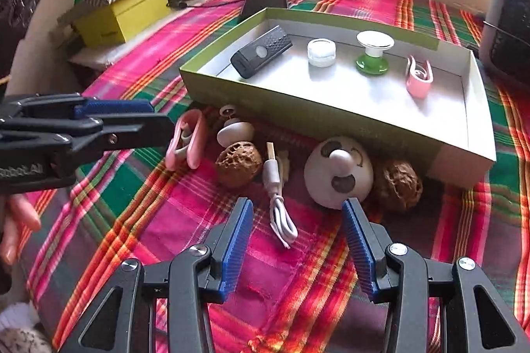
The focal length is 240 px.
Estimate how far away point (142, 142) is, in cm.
10.8
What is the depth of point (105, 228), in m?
0.128
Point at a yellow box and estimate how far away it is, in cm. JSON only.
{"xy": [112, 25], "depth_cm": 33.3}
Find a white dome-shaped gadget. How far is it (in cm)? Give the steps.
Pixel: (339, 169)
Edge pixels: (305, 184), (370, 161)
Size in pixels = √((370 - 305)² + (184 - 161)²) = 69 px
Actual size ≈ 4.0 cm
Distance from the camera = focal length × actual size / size in pixels = 240 × 4.0 / 69 = 13.9 cm
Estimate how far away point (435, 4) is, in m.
0.382
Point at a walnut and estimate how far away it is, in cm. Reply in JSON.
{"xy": [239, 162], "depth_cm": 13.3}
